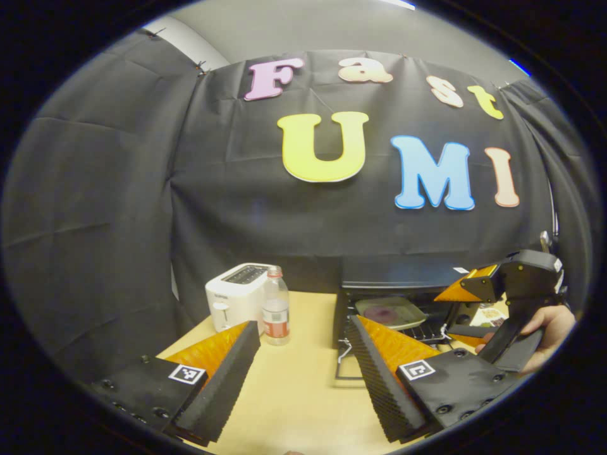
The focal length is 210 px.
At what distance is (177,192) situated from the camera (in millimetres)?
772

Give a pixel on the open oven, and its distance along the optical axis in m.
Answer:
(399, 284), 0.361 m

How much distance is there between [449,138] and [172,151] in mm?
1227

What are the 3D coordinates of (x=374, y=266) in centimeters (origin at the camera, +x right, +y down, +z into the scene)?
(18.6, 11.4, 49.6)

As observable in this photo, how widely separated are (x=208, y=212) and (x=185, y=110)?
63.6cm

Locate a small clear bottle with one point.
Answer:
(275, 306)

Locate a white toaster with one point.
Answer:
(238, 296)

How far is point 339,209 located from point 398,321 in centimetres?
46.5

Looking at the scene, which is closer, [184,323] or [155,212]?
[155,212]

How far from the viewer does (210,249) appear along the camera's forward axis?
810 millimetres

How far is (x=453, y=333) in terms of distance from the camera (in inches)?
12.69

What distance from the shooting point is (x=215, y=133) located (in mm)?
753

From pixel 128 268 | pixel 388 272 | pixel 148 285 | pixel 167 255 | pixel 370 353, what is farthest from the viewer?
pixel 167 255

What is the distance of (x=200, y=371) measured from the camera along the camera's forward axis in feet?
0.197

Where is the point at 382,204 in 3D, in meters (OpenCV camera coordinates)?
(0.283, -0.095, 0.685)

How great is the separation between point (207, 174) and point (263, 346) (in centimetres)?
76.4

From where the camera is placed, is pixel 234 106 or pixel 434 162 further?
pixel 234 106

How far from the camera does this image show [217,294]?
0.421 meters

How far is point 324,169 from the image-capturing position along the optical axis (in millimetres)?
701

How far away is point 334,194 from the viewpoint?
70.9 centimetres
